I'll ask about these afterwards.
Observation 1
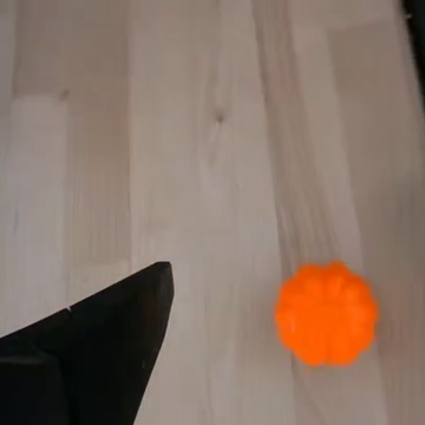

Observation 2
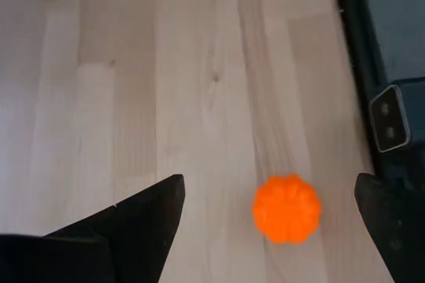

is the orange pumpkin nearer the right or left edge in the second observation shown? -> Right
